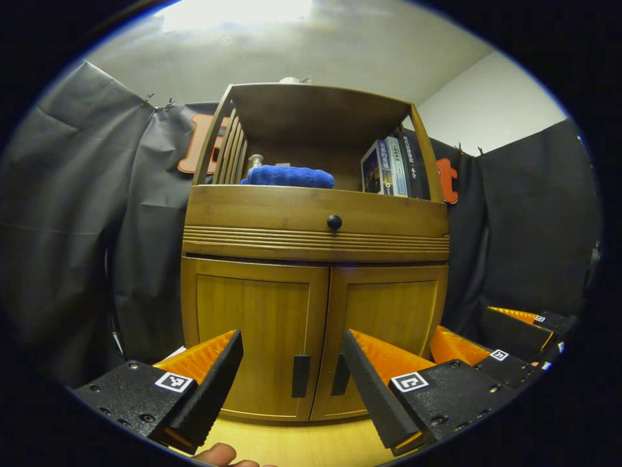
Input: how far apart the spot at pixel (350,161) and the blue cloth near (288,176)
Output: 47.3 cm or so.
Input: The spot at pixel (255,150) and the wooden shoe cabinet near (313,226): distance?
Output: It's about 59.3 cm.
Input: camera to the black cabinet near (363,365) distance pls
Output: I can't find the black cabinet in this picture.
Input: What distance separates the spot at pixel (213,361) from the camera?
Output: Maybe 9.0 cm.
